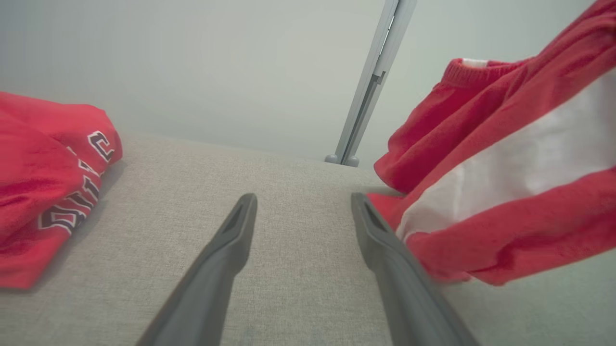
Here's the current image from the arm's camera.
<question>Can you tell if the jersey located at (x=43, y=192) is more than 0.1 m away from the camera? Return a boolean.</question>
<answer>true</answer>
<question>How far does the camera sit from the shorts located at (x=506, y=168)?</question>
<answer>That's 0.13 m.</answer>
<question>how far the shorts located at (x=506, y=168) from the spot at pixel (x=368, y=159)</question>
<answer>Looks like 0.66 m.</answer>
<question>Give the depth of the spot at pixel (x=528, y=97) relative to the camera.</question>
<answer>Close to 0.12 m.</answer>
<question>Depth comparison between the spot at pixel (x=51, y=216) and the spot at pixel (x=508, y=37): which is farther?</question>
<answer>The spot at pixel (x=508, y=37) is the more distant one.</answer>
<question>Judging from the image, how far is the jersey located at (x=43, y=192) from the spot at pixel (x=324, y=331)?</question>
<answer>0.22 m or so.</answer>
<question>Tell me the distance between the camera and the spot at pixel (x=324, y=331).</question>
<answer>That's 0.17 m.</answer>
<question>camera to the spot at pixel (x=368, y=159) distance pls</question>
<answer>The depth is 0.78 m.</answer>
